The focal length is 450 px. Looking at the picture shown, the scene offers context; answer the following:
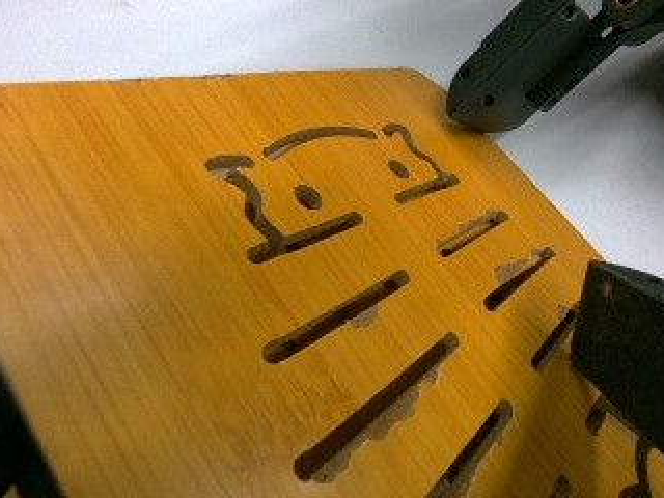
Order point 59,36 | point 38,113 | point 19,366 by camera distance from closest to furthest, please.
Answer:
point 19,366 < point 38,113 < point 59,36

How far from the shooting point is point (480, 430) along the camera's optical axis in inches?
2.94

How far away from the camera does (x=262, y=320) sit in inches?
2.65

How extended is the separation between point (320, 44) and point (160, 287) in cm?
12.4

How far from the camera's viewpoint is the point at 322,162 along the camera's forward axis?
0.314ft

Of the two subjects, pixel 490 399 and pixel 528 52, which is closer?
pixel 490 399

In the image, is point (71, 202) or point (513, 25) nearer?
point (71, 202)

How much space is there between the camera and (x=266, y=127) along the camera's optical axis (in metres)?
0.094

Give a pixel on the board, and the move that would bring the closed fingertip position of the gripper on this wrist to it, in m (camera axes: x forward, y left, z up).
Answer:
(202,270), offset (-0.046, 0.029, 0.004)

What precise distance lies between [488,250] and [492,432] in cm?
4.4

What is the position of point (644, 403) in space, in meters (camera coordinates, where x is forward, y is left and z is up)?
(0.070, -0.049, -0.024)

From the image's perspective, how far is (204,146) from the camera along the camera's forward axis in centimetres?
8.2

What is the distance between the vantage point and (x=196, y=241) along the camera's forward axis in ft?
0.229

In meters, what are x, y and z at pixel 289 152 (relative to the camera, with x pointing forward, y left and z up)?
(0.093, 0.009, 0.020)

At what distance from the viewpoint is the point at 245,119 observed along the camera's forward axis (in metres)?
0.092

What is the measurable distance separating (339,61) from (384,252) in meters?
0.094

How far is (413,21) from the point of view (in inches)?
6.74

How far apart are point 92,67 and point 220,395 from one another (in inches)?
4.90
